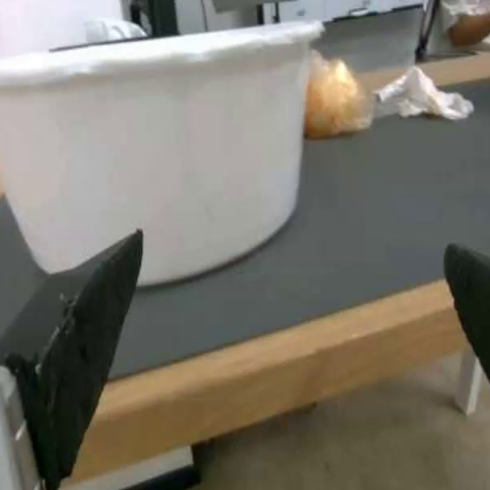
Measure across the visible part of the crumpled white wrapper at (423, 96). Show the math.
Actual span ~ 5.1 cm
Edge pixels: (423, 114), (424, 73)
Span in the image = sqrt((424 - 423)**2 + (114 - 73)**2) = 41 px
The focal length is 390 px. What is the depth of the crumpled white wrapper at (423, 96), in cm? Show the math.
Depth = focal length * actual span / span in the image = 390 * 5.1 / 41 = 48.5 cm
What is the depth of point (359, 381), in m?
0.200
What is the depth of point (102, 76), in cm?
16.6
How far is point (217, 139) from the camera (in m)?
0.197
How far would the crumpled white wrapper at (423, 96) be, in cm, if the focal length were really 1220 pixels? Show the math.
Depth = focal length * actual span / span in the image = 1220 * 5.1 / 41 = 151.8 cm
